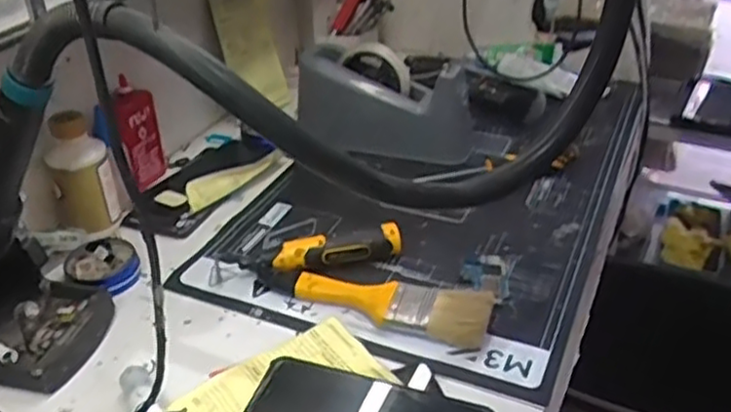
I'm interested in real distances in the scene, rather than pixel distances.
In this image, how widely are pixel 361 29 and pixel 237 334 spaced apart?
64.7 centimetres

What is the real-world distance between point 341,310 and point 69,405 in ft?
0.717

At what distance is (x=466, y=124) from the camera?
33.38 inches

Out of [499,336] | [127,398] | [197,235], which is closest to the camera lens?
[127,398]

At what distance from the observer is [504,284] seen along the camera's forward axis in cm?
62.3

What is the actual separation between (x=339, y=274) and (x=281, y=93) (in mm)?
424

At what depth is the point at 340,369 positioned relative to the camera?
0.526 m

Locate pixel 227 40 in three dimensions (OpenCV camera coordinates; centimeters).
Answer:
(-17.6, -21.0, 90.1)

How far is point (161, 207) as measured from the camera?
728 mm

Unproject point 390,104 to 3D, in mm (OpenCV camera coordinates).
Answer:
(29, -119, 833)

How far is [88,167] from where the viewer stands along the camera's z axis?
668 mm

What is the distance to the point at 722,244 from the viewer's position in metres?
1.331

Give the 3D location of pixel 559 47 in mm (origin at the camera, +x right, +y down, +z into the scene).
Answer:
(307, -250, 1117)

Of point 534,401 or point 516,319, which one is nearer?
point 534,401

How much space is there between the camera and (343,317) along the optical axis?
0.592m

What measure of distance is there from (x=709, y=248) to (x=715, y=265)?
33mm

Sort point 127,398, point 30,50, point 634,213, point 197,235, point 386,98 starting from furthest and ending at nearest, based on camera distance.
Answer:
point 634,213 → point 386,98 → point 197,235 → point 127,398 → point 30,50

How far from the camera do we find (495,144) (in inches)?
33.99

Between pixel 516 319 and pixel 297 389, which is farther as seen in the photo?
pixel 516 319

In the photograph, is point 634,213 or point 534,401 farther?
point 634,213

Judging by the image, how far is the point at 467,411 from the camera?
486mm

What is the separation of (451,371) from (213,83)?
0.933 feet

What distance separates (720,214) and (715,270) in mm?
270
